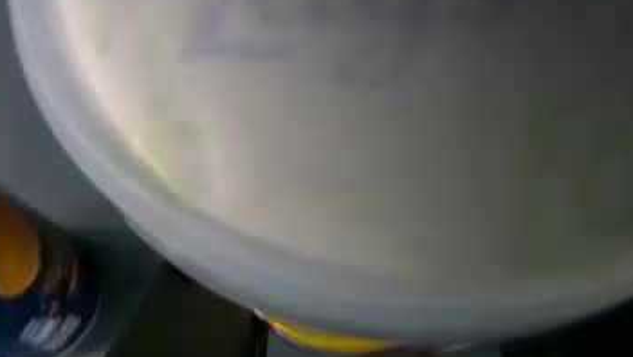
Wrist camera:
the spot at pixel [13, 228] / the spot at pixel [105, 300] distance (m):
0.086
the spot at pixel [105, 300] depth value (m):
0.284
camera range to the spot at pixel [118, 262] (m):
0.290
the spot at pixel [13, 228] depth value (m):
0.208
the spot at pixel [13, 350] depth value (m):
0.229
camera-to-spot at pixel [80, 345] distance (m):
0.277
